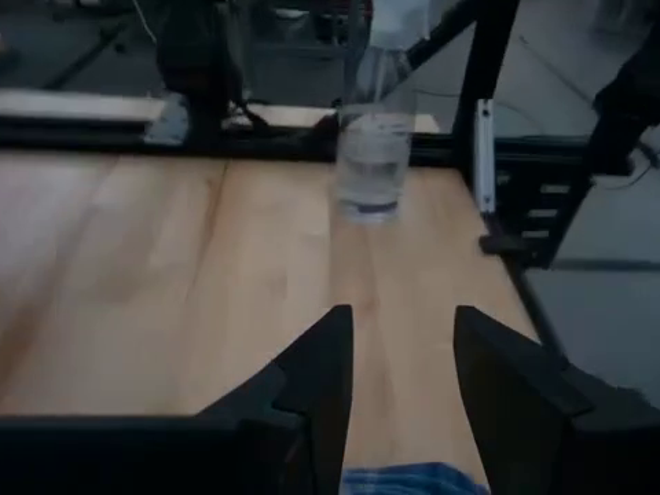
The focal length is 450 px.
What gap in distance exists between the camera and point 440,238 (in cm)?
52.0

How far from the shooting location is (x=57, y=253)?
477 mm

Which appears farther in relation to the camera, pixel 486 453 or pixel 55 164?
pixel 55 164

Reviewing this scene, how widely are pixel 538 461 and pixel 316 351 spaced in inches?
1.55

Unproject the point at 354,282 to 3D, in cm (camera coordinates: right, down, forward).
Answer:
(2.6, 3.6, 46.0)

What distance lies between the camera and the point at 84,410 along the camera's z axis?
0.345 meters

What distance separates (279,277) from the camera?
1.516 feet

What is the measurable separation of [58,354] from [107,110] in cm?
46.9

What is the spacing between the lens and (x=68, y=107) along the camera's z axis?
2.361 feet

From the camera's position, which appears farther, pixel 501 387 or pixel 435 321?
pixel 435 321

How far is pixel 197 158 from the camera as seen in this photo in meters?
0.634

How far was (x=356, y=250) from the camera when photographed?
1.632 feet

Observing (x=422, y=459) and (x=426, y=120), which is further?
(x=426, y=120)

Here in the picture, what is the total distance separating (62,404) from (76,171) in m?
0.352

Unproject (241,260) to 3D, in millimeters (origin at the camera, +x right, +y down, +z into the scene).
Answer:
(-92, 14, 479)

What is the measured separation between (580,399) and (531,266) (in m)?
0.483

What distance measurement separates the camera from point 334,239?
511 mm

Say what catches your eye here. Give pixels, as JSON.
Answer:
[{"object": "clear bottle", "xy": [374, 157]}]
